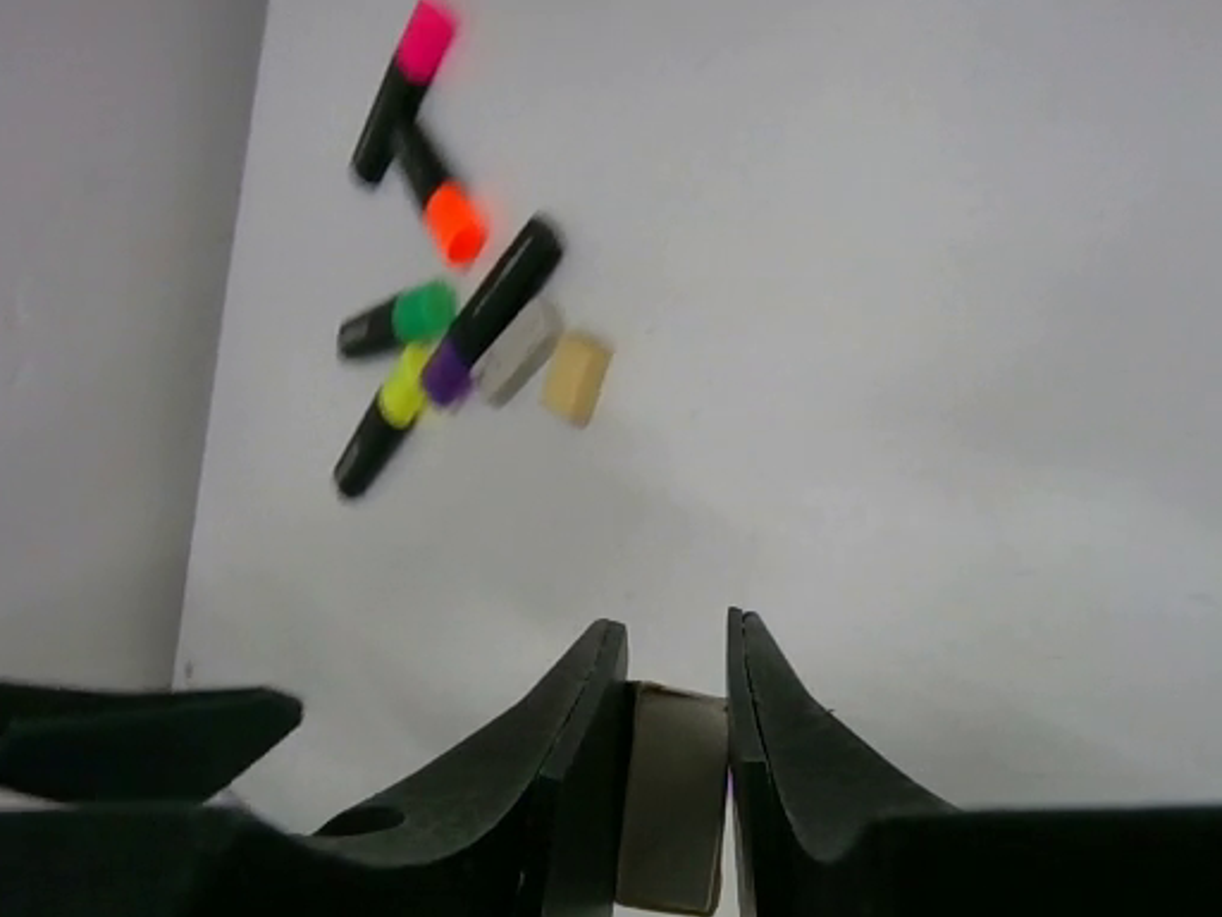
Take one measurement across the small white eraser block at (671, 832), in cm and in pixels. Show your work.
Actual size ≈ 3.1 cm
Endpoints: (666, 913), (682, 694)
Apparent size = √((682 - 666)² + (913 - 694)²) = 220 px
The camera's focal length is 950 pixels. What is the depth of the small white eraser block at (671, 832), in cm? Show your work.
Distance from the camera = focal length × actual size / apparent size = 950 × 3.1 / 220 = 13.4 cm
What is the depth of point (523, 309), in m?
0.410
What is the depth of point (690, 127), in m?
0.359
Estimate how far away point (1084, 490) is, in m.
0.254
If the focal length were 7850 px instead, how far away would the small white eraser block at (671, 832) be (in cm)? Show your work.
Distance from the camera = focal length × actual size / apparent size = 7850 × 3.1 / 220 = 110.6 cm
